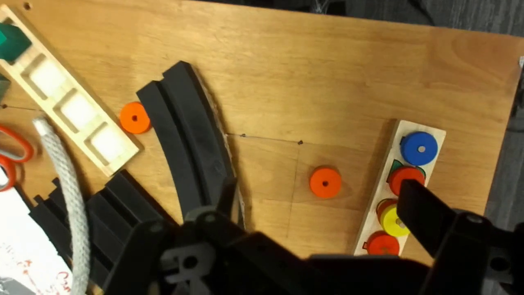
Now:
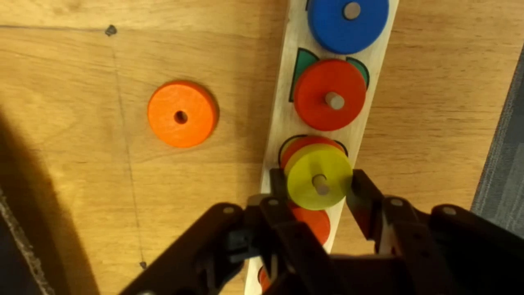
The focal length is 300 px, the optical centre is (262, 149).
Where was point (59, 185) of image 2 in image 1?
[254, 209]
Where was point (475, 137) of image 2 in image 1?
[474, 210]
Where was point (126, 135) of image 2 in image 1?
[294, 189]
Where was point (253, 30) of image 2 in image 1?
[363, 147]
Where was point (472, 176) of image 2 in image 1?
hidden
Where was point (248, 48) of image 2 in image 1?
[360, 155]
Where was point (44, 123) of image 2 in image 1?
[258, 178]
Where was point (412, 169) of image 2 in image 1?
hidden
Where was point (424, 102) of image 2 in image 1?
[445, 188]
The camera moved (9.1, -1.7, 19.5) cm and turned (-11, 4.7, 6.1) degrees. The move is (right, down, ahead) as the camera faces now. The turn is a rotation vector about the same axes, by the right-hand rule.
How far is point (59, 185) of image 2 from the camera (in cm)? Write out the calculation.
In image 1: (254, 209)
Lens distortion: small
With the camera's turn undone = (254, 209) rotated by (11, -4.7, -6.1) degrees = (233, 153)
Parallax in x = 233 - 59 = 174 px
Pixels from centre = 233 - 262 = -29 px
Depth = (focal length * move right - pixels from centre * move ahead) / parallax = (300 * 9.1 - (-29) * 19.5) / 174 = (2730 - (-565.5)) / 174 = 3295.5 / 174 = 18.9 cm
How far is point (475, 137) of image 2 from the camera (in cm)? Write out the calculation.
In image 1: (474, 210)
Lens distortion: small
With the camera's turn undone = (474, 210) rotated by (11, -4.7, -6.1) degrees = (439, 130)
Parallax in x = 439 - 475 = -36 px
Pixels from centre = 439 - 262 = 177 px
Depth = (focal length * move right - pixels from centre * move ahead) / parallax = (300 * 9.1 - 177 * 19.5) / (-36) = (2730 - 3451.5) / (-36) = -721.5 / (-36) = 20.0 cm
